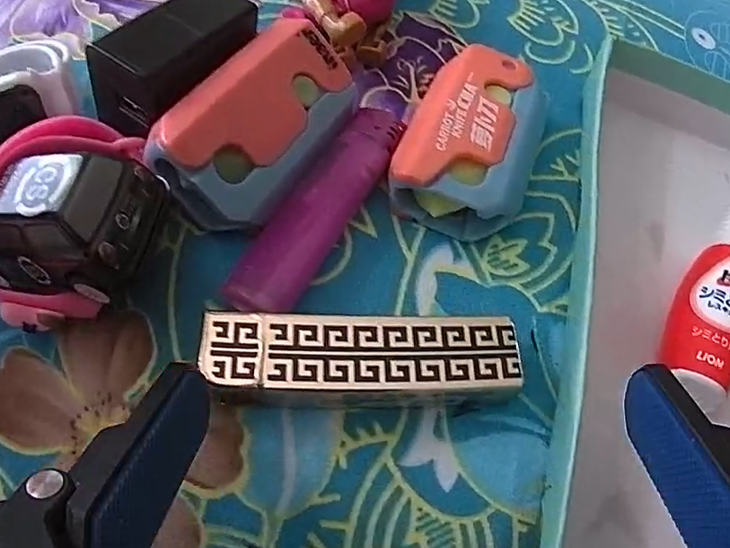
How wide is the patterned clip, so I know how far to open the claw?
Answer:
2.1 cm.
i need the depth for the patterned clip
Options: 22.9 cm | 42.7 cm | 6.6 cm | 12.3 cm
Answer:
12.3 cm
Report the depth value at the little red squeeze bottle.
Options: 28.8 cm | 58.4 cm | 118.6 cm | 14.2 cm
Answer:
14.2 cm
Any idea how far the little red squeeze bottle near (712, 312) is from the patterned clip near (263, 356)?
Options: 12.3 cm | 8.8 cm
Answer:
12.3 cm
